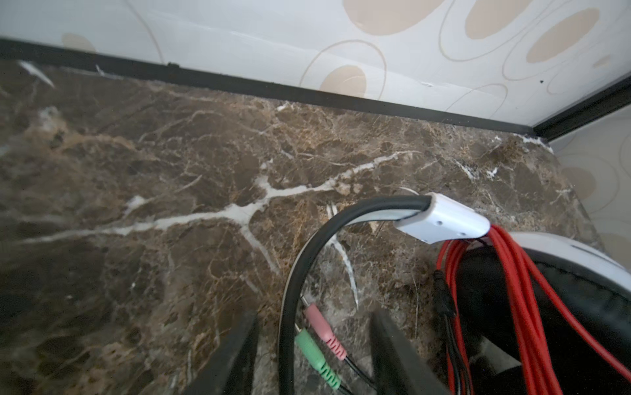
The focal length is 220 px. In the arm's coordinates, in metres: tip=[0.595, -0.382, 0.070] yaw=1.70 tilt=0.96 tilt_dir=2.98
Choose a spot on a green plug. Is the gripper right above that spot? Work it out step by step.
Green plug: pixel (307, 346)
Going straight down, the gripper lands at: (281, 320)
Gap right in the image ≈ 0.014 m
Gap up in the image ≈ -0.013 m
Image right, in the arm's axes = (cos(yaw), sin(yaw)) = (cos(1.70), sin(1.70)) = (-0.129, 0.992)
Image up, in the arm's axes = (-sin(yaw), cos(yaw)) = (-0.992, -0.129)
Move = gap right · image right + gap up · image up = 0.014 · (-0.129, 0.992) + (-0.013) · (-0.992, -0.129) = (0.011, 0.016) m
Goal = tip + move = (0.595, -0.382) + (0.011, 0.016) = (0.606, -0.366) m
Length of the move = √(0.011² + 0.016²) = 0.019 m
Lined up (within 0.02 m)? 0.019 < 0.02, so yes
